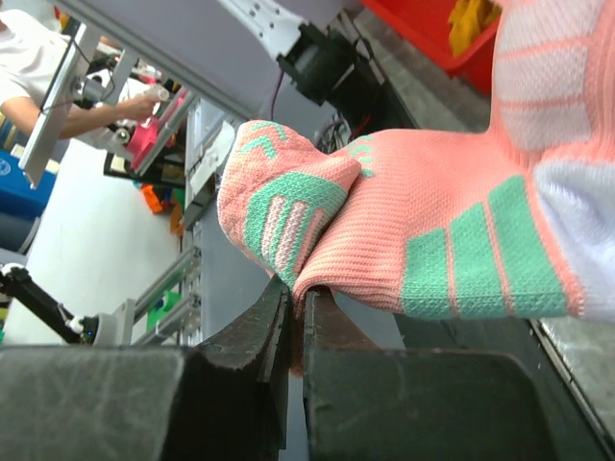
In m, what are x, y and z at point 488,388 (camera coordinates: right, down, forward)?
(0.014, 0.013, 0.031)

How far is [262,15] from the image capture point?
46.9cm

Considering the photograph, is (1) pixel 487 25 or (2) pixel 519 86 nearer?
(2) pixel 519 86

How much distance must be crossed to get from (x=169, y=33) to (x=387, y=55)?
0.416 meters

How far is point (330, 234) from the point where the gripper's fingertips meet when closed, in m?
0.028

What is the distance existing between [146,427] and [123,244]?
272.8 cm

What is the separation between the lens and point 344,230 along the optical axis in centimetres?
12.7

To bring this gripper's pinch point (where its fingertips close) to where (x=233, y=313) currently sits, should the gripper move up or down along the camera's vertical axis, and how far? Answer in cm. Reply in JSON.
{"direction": "down", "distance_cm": 12.6}

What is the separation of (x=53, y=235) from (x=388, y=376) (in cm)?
267.3

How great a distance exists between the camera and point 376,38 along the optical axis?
0.628 metres

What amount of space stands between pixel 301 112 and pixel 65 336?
0.682 m

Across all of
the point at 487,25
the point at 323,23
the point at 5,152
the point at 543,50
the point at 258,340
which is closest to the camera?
the point at 258,340

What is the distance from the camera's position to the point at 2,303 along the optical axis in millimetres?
1720

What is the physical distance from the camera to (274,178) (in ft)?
0.422

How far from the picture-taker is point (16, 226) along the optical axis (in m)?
2.196

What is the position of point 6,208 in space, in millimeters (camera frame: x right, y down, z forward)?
(-1839, -116, 2222)

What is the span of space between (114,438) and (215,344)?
0.154ft

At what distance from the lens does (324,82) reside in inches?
18.90

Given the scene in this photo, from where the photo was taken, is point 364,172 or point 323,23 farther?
point 323,23

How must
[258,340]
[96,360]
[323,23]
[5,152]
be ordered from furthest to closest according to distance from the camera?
[5,152], [323,23], [258,340], [96,360]

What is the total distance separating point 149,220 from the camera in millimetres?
2709

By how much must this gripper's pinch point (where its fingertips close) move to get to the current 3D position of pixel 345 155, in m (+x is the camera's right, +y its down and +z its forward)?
(0.018, -0.049, 0.007)

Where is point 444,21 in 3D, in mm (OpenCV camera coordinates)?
(180, -287, 519)

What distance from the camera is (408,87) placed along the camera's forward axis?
20.77 inches

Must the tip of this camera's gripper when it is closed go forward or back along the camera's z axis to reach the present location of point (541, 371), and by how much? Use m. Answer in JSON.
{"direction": "forward", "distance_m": 0.145}

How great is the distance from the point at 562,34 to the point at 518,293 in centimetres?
7.8
